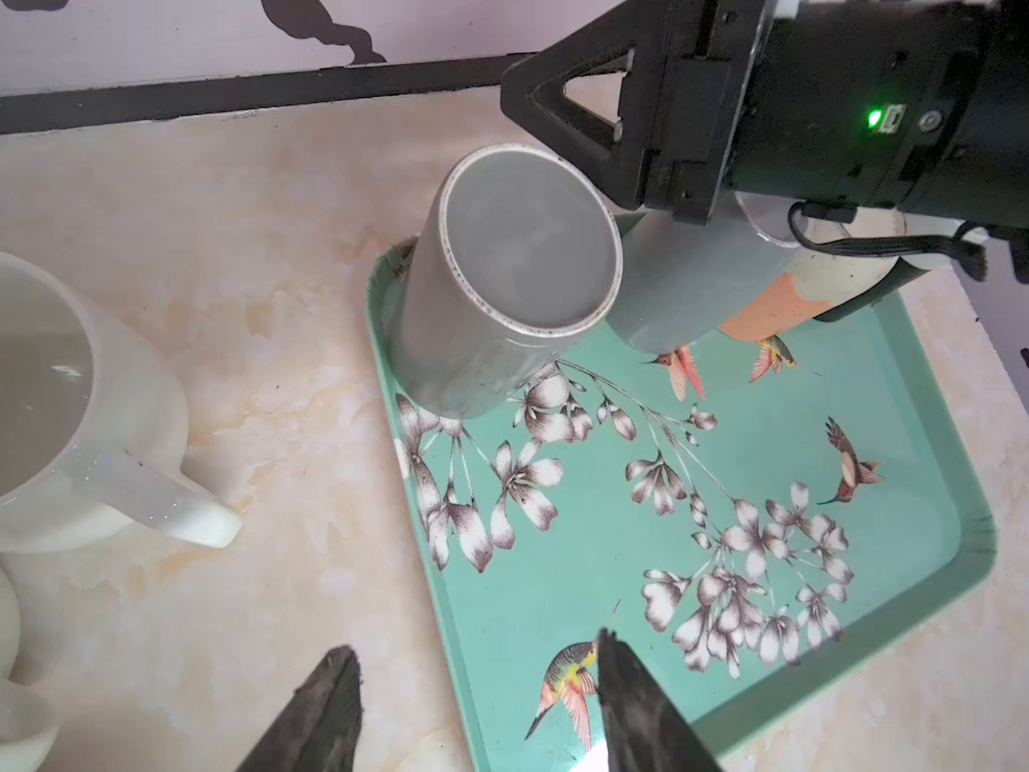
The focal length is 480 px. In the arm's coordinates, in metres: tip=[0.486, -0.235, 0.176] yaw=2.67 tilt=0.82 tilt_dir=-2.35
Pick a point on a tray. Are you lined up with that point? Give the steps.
Tray: pixel (744, 442)
Spot straight below the gripper: (379, 611)
Error right in the picture ≈ 0.247 m
Error up in the picture ≈ 0.097 m
Picture right, in the arm's axes = (cos(yaw), sin(yaw)) = (cos(2.67), sin(2.67)) = (-0.891, 0.454)
Picture up, in the arm's axes = (-sin(yaw), cos(yaw)) = (-0.454, -0.891)
Move = error right · picture right + error up · picture up = 0.247 · (-0.891, 0.454) + 0.097 · (-0.454, -0.891) = (-0.264, 0.026) m
Goal = tip + move = (0.486, -0.235) + (-0.264, 0.026) = (0.222, -0.209) m
Distance to move = √((-0.264)² + 0.026²) = 0.265 m
Lined up (within 0.02 m)? 0.265 ≥ 0.02, so no
